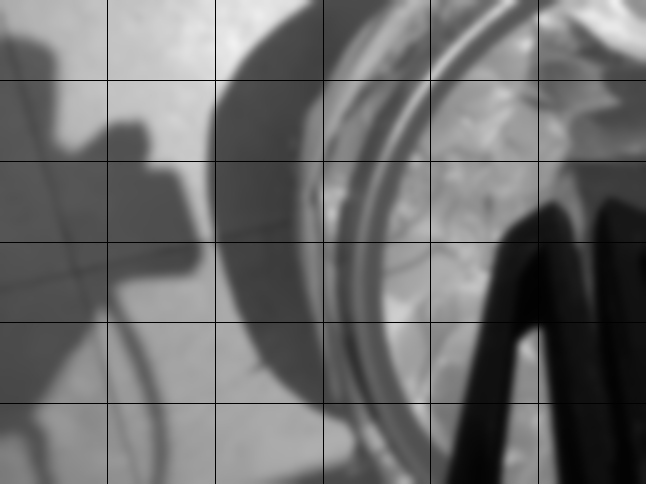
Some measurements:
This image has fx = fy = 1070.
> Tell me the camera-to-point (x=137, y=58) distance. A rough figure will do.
0.67 meters
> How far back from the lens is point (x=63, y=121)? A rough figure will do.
0.68 meters
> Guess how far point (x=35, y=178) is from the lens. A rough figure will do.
0.68 meters
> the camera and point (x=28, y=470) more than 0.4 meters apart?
yes
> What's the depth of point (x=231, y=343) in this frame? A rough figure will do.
0.70 meters
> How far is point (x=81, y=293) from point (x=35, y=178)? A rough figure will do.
0.07 meters
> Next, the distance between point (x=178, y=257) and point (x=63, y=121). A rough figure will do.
0.11 meters
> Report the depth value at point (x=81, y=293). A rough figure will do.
0.69 meters
